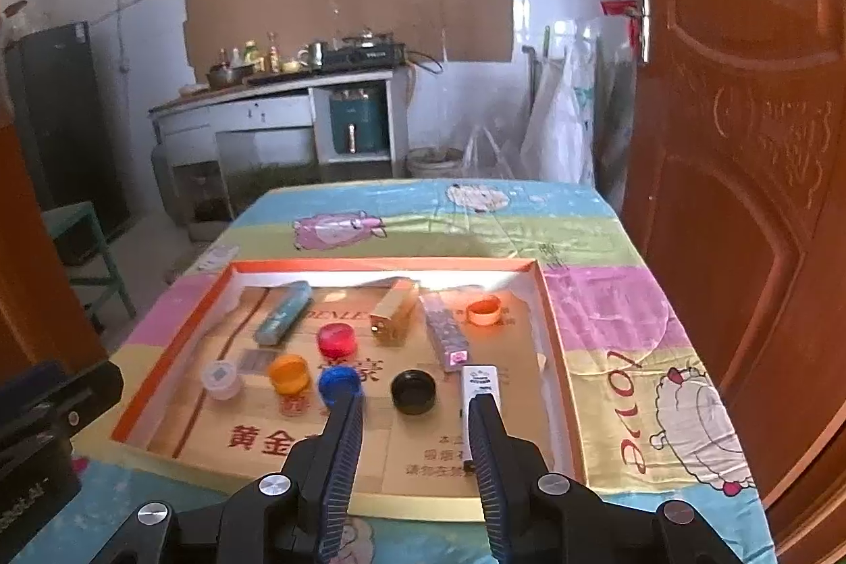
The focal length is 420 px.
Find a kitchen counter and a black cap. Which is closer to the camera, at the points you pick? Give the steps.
Kitchen counter: pixel (290, 92), depth ≈ 151.8 cm
Black cap: pixel (413, 389), depth ≈ 27.0 cm
Depths: 27.0 < 151.8
Answer: black cap
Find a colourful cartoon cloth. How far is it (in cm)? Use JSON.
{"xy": [662, 376], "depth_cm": 28.0}
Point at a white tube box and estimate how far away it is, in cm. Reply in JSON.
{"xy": [479, 379], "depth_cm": 27.4}
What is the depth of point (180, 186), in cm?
185.6
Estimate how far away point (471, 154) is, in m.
1.28
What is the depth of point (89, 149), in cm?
191.4
